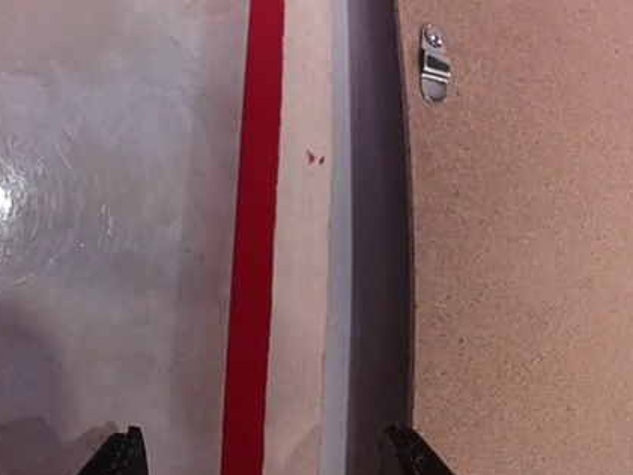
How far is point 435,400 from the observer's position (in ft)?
0.460

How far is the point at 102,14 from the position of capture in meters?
0.118

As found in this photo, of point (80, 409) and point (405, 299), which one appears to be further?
point (405, 299)

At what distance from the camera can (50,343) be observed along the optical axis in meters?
0.104

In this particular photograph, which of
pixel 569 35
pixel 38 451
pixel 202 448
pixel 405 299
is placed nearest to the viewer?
pixel 38 451

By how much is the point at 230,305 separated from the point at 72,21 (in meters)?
0.081

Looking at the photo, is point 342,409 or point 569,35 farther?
point 569,35

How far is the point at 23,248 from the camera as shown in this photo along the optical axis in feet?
0.336

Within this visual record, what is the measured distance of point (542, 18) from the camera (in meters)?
0.188

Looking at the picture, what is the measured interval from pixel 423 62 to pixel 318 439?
11.4 centimetres

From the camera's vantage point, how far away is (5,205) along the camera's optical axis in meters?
0.101

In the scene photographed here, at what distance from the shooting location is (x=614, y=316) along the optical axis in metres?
0.180

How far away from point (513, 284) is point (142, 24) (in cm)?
13.1

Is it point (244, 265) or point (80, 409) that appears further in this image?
point (244, 265)

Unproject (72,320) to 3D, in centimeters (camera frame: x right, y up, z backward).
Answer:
(-5.3, -1.9, -10.7)

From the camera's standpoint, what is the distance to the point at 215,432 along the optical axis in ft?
0.405

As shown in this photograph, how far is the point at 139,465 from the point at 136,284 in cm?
4.3

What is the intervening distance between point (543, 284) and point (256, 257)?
0.097 m

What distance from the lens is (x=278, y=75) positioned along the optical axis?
0.134m

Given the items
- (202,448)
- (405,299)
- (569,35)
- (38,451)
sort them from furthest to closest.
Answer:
(569,35)
(405,299)
(202,448)
(38,451)

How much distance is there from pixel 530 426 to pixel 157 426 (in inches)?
4.47

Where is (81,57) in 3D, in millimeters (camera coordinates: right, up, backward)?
(-56, 43, -114)

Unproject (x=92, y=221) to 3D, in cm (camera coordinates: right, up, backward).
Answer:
(-5.0, 0.3, -11.2)
